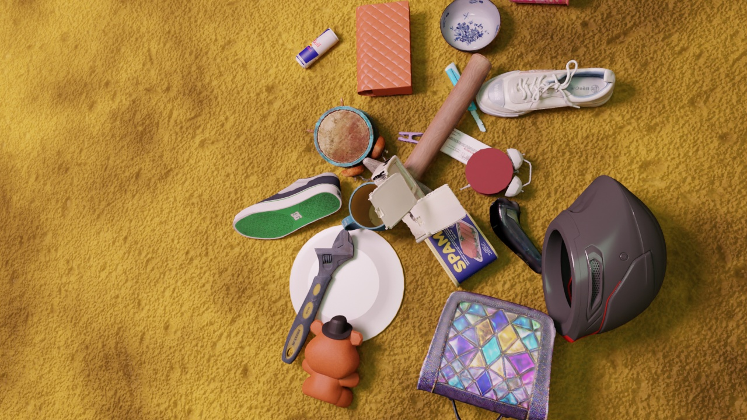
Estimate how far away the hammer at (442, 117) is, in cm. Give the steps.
Edges: (486, 57), (410, 175)
Actual size across the line of sight ~ 25.8 cm
Size in the image = sqrt((486 - 410)**2 + (175 - 57)**2) = 140 px
Focal length ~ 540 px
Distance from the camera = focal length * actual size / size in the image = 540 * 25.8 / 140 = 99.5 cm
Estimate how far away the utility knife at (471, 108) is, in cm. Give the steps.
Edges: (449, 64), (484, 132)
Actual size across the line of sight ~ 14.6 cm
Size in the image = sqrt((484 - 449)**2 + (132 - 64)**2) = 76 px
Distance from the camera = focal length * actual size / size in the image = 540 * 14.6 / 76 = 103.7 cm
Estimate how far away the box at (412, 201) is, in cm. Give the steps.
Edges: (374, 172), (461, 220)
Actual size across the line of sight ~ 16.1 cm
Size in the image = sqrt((461 - 374)**2 + (220 - 172)**2) = 99 px
Distance from the camera = focal length * actual size / size in the image = 540 * 16.1 / 99 = 87.8 cm
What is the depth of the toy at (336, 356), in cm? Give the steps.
Edges: (337, 315), (329, 403)
Actual size across the line of sight ~ 16.1 cm
Size in the image = sqrt((337 - 329)**2 + (403 - 315)**2) = 88 px
Distance from the camera = focal length * actual size / size in the image = 540 * 16.1 / 88 = 98.8 cm
